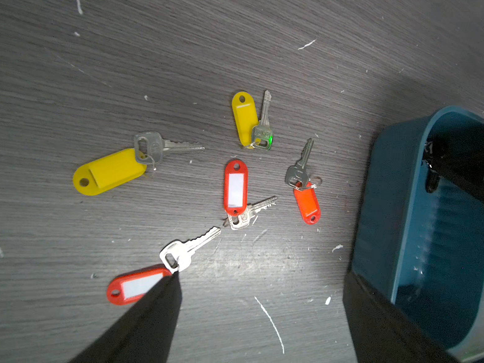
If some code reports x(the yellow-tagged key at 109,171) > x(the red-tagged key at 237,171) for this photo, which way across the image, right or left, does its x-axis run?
left
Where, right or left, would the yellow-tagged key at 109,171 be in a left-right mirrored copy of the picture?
right
